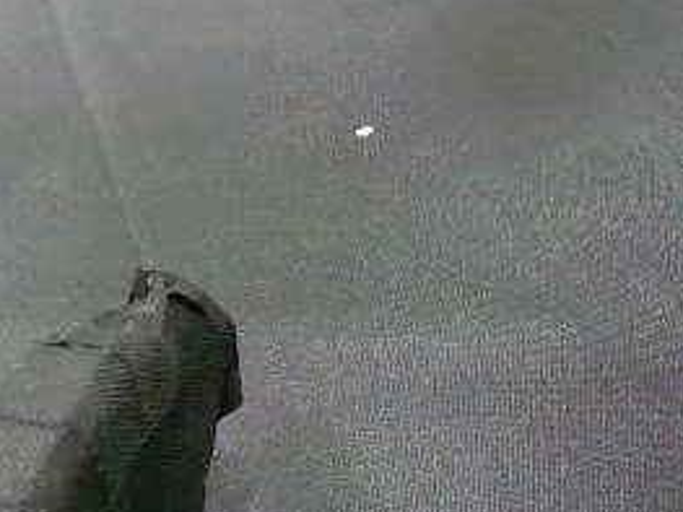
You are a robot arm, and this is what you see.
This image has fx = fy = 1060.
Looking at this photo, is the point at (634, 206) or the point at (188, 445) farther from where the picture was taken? The point at (634, 206)
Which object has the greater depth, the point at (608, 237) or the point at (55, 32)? The point at (55, 32)
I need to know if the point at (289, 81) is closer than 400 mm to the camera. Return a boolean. True
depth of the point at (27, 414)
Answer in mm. Around 76 mm
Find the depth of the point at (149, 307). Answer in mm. Around 92 mm
